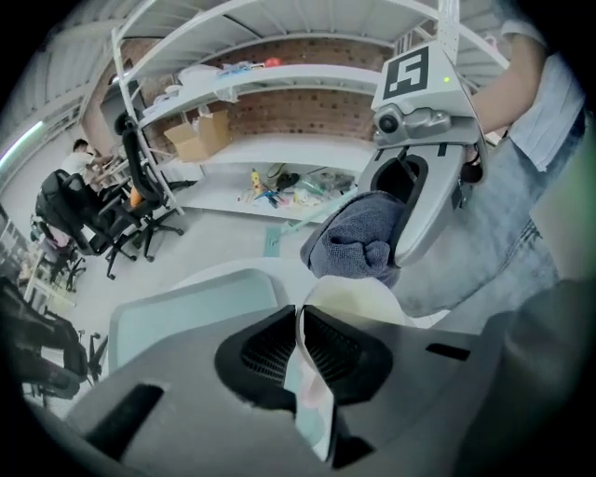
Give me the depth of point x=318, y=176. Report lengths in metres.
1.200 m.
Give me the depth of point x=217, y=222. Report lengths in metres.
1.209 m.
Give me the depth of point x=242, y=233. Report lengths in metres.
1.128 m.
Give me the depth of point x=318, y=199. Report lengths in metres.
1.059 m.
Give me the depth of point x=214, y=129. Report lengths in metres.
0.688 m.
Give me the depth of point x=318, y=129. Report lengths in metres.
1.054 m.
